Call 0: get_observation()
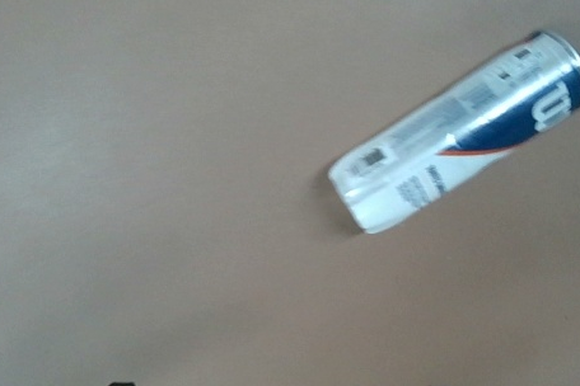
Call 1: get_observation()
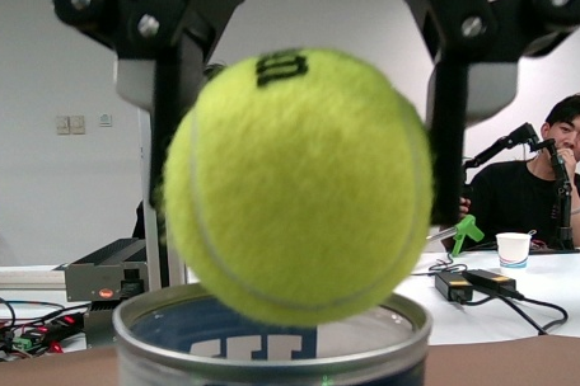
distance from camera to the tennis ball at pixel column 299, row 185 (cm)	9.1
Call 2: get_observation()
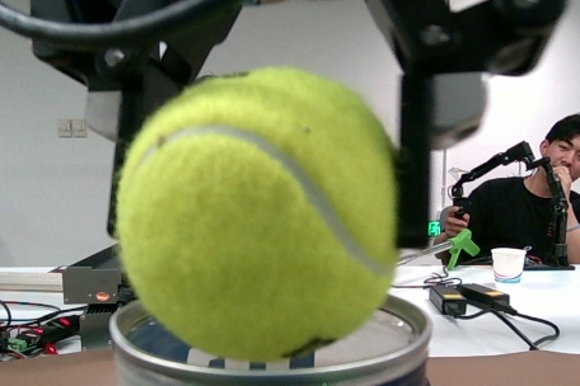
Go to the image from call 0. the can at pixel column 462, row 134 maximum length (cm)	21.5
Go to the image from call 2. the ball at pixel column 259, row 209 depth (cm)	7.9
